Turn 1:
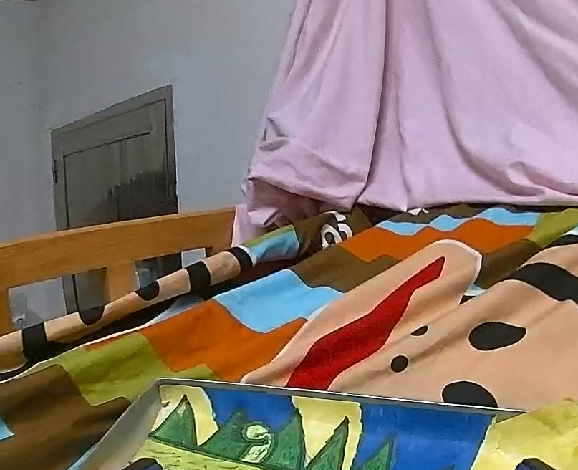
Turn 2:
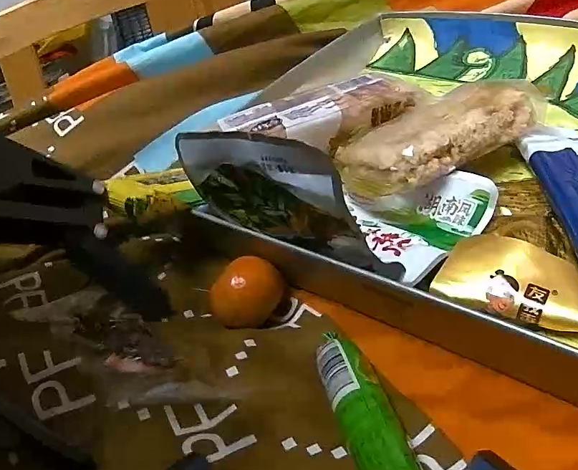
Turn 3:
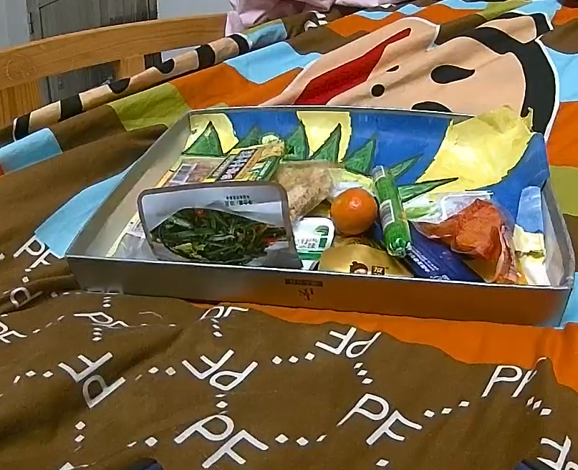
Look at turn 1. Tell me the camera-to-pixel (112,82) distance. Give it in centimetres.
178.6cm

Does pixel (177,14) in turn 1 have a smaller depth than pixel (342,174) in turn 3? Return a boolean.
false

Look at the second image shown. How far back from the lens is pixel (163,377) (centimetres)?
19.8cm

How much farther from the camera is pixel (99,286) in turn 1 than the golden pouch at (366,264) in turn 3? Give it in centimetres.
35.1cm

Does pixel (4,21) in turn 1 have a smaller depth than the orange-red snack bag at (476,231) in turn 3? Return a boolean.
false

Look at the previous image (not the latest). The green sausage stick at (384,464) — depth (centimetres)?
14.2cm

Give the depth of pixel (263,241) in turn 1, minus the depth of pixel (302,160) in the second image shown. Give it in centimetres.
52.2cm

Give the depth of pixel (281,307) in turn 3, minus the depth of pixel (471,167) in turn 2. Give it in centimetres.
8.7cm

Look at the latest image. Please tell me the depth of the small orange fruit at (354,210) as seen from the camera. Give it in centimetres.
37.8cm

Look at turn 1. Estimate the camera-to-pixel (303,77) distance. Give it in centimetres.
88.8cm

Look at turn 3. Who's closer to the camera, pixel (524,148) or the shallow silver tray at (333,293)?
the shallow silver tray at (333,293)

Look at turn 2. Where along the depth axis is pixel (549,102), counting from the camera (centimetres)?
29.8cm

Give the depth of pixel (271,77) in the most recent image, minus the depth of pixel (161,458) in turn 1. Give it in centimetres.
27.1cm

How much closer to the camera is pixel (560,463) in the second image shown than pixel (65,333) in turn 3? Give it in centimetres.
16.2cm

